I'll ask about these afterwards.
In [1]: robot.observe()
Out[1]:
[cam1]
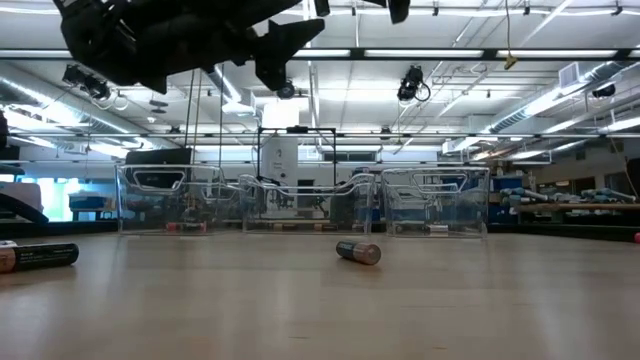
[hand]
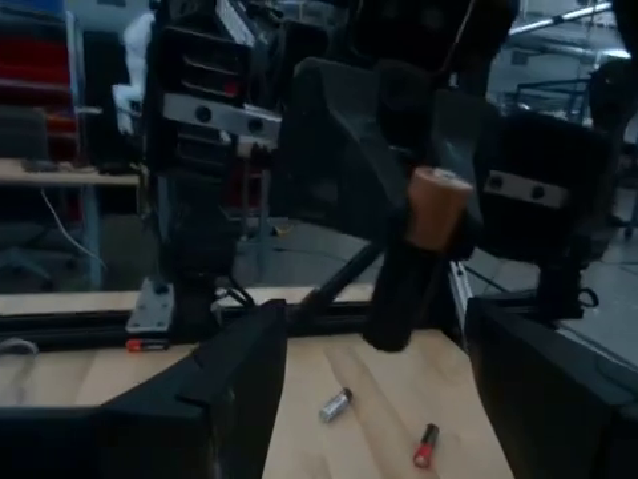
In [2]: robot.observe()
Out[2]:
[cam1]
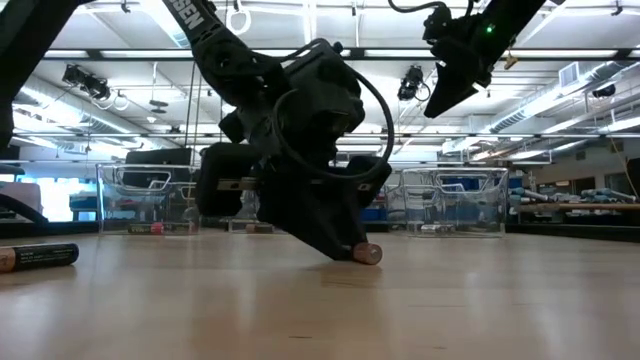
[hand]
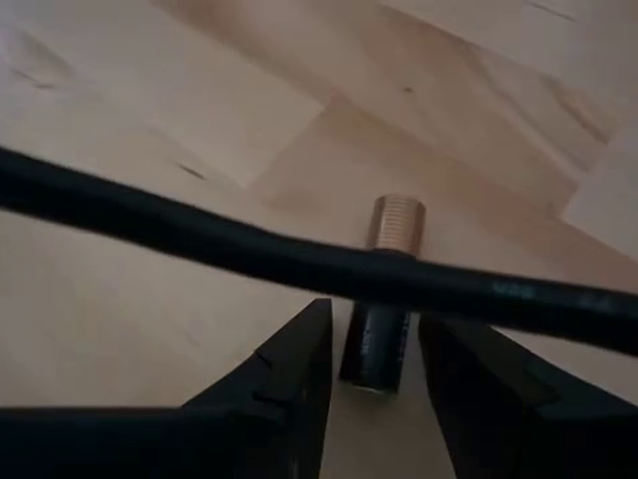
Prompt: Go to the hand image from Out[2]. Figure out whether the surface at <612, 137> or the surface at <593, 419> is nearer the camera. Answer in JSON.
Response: {"value": "surface at <593, 419>"}

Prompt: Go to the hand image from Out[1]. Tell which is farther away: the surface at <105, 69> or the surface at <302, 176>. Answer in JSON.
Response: {"value": "surface at <105, 69>"}

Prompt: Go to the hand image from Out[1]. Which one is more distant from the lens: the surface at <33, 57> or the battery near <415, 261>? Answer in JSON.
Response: {"value": "surface at <33, 57>"}

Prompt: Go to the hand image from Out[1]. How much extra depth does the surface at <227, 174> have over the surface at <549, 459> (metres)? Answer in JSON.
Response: {"value_m": 0.12}

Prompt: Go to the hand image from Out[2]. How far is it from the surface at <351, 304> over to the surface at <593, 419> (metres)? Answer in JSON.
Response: {"value_m": 0.07}

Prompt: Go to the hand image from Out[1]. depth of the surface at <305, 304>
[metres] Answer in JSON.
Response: {"value_m": 0.61}

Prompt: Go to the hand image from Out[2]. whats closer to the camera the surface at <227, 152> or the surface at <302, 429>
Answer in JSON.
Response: {"value": "surface at <302, 429>"}

